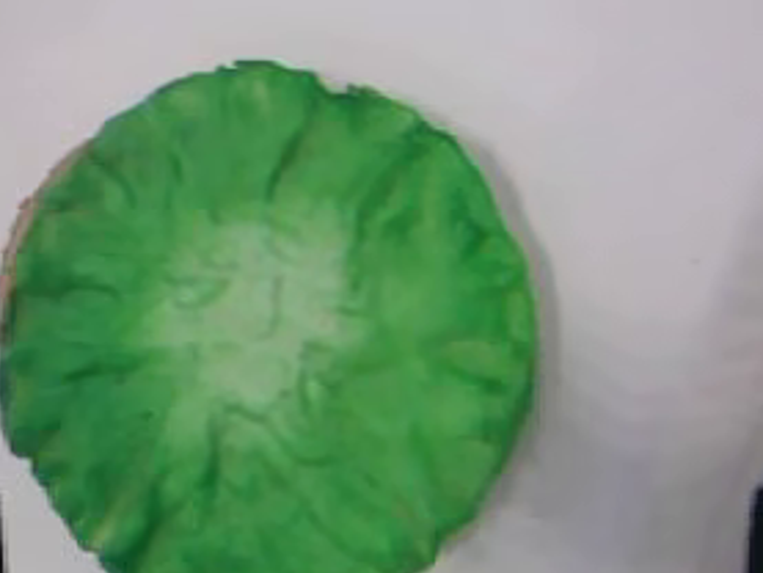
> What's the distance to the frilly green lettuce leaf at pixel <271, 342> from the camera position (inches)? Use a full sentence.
Relative to the camera, the frilly green lettuce leaf at pixel <271, 342> sits at a depth of 11.5 inches.
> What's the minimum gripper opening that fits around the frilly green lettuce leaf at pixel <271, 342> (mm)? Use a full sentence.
The frilly green lettuce leaf at pixel <271, 342> is approximately 119 millimetres in width.
